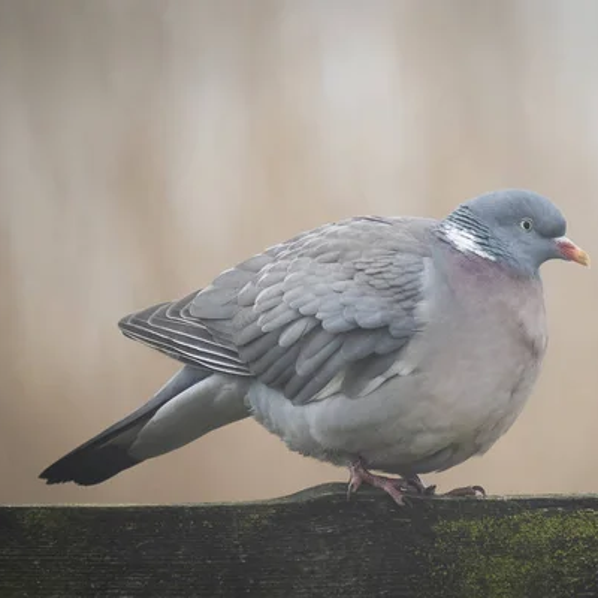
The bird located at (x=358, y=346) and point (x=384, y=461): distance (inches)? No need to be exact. ~3 inches
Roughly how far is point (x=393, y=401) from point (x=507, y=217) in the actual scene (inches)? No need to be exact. Best guess: 7 inches.
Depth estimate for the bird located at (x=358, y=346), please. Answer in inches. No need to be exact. Maybe 44 inches.
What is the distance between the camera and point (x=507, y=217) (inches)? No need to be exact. I'd say 46 inches.
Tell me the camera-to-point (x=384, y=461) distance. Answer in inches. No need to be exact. The depth is 44 inches.
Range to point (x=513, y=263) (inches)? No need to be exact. Around 46 inches.
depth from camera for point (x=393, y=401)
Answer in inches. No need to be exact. 43 inches or so.
